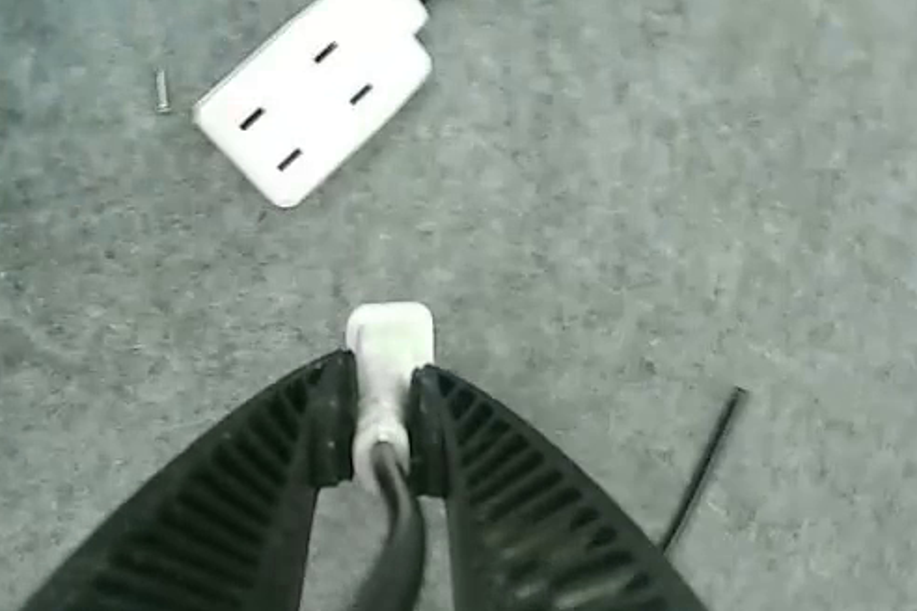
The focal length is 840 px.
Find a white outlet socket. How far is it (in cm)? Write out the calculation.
Position in the image: (317, 90)
Endpoints: (278, 30), (372, 133)
Size in the image = √((372 − 278)² + (133 − 30)²) = 139 px
Real size ≈ 3.0 cm
Distance = focal length × real size / size in the image = 840 × 3.0 / 139 = 18.1 cm
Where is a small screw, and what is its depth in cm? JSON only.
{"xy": [161, 90], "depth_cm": 19.4}
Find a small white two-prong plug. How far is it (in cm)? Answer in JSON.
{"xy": [388, 347], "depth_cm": 14.7}
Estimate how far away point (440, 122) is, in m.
0.219
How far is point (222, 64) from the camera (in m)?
0.199
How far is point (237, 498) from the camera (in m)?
0.100
